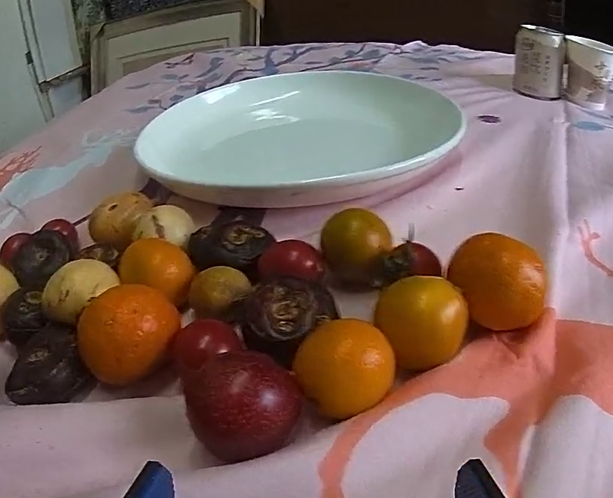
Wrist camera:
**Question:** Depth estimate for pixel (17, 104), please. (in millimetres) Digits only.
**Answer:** 1285

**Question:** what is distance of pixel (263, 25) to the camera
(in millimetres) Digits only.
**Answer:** 1327

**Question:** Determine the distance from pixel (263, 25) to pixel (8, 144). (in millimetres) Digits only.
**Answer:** 891

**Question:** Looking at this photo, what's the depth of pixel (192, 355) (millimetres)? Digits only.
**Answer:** 172

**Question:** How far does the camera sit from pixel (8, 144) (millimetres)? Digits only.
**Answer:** 1283

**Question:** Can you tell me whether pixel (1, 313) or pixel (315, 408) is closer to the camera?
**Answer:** pixel (315, 408)

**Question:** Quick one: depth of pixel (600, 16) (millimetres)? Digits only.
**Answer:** 931

